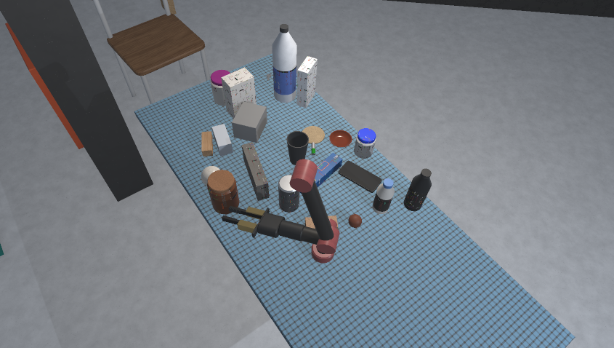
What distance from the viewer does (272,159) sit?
1.456 metres

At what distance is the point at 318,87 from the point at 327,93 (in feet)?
0.289

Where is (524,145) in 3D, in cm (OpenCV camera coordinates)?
(139.6, -18.4, 264.3)

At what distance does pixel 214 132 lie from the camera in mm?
1453

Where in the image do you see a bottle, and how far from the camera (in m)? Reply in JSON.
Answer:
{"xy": [284, 65], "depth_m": 1.483}

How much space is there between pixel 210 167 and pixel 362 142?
516mm

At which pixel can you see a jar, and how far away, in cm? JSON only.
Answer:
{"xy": [222, 191], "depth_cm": 121.3}

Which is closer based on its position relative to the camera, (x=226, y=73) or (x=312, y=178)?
(x=312, y=178)

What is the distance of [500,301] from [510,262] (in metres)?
1.104

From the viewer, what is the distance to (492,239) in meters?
2.229

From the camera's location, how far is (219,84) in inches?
59.70

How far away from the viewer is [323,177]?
1378 millimetres

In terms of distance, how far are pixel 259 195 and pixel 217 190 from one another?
0.162 m

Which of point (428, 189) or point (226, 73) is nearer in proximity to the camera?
point (428, 189)

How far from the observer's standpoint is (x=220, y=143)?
142.4cm

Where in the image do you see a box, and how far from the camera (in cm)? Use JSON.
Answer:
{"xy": [249, 121], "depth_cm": 145.1}

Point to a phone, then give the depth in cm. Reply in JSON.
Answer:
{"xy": [360, 176], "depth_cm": 141.4}

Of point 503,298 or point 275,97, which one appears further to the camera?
point 275,97

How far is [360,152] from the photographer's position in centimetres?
144.4

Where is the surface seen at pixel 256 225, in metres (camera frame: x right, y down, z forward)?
(-0.142, 0.143, 1.148)

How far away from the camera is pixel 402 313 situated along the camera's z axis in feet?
3.762
